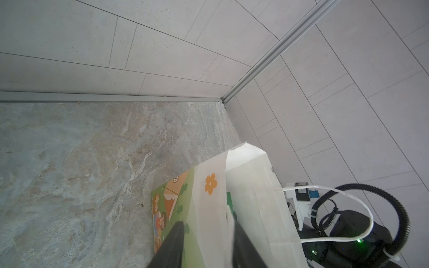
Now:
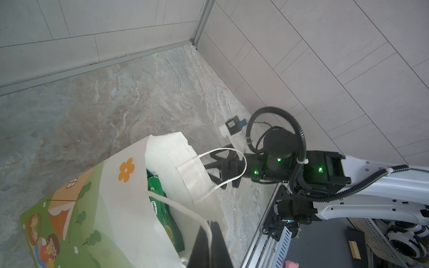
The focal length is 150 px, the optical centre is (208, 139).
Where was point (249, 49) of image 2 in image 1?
[275, 126]
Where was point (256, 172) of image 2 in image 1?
moved
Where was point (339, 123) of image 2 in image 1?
hidden
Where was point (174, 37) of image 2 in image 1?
[209, 93]
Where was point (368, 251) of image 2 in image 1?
out of view
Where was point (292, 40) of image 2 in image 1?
[319, 134]
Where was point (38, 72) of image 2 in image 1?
[77, 89]
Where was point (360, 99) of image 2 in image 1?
[381, 213]
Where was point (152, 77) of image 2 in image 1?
[182, 123]
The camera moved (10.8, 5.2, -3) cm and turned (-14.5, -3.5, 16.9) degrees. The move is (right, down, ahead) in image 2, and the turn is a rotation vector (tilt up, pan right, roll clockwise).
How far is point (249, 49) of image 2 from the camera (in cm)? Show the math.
Same point in image 1: (275, 126)
Lens distortion: small, but non-square pixels can throw off triangulation
Depth: about 62.0 cm
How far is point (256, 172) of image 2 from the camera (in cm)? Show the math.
Same point in image 1: it moved, so can't triangulate
Depth: about 34.0 cm
